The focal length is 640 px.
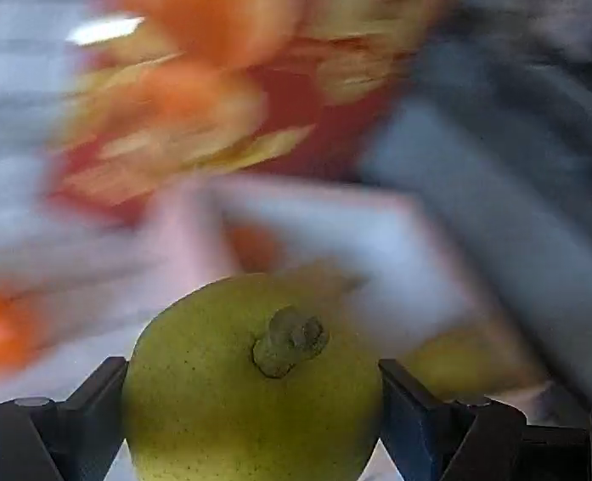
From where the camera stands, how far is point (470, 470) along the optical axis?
0.258ft

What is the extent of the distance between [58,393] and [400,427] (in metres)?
0.254

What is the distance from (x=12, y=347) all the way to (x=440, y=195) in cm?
36.5

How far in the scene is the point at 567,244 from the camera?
450 millimetres

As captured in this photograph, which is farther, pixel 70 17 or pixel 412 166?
pixel 412 166

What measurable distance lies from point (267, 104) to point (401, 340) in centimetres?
19.8

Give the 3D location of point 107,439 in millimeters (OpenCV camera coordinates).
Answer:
(-34, 37, 109)

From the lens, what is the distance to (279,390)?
0.112 m

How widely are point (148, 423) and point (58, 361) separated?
0.806 feet

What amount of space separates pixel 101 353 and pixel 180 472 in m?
0.257

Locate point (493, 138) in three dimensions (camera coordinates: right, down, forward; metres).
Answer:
(0.172, -0.087, 0.529)

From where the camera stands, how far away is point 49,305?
0.361 metres

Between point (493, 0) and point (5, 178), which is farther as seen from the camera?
point (493, 0)

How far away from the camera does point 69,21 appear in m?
0.398

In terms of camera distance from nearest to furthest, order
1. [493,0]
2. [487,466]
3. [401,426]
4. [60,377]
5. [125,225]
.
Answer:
[487,466] → [401,426] → [60,377] → [125,225] → [493,0]

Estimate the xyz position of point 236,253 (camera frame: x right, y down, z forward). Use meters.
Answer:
(-0.040, 0.009, 0.425)

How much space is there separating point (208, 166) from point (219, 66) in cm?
7.1

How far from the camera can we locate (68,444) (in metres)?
0.093

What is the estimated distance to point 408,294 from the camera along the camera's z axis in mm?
502

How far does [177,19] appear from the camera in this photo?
1.159 ft

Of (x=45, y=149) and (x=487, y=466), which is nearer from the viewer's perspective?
(x=487, y=466)

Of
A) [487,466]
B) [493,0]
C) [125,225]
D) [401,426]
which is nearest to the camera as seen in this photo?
[487,466]

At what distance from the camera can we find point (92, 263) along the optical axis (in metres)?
0.404
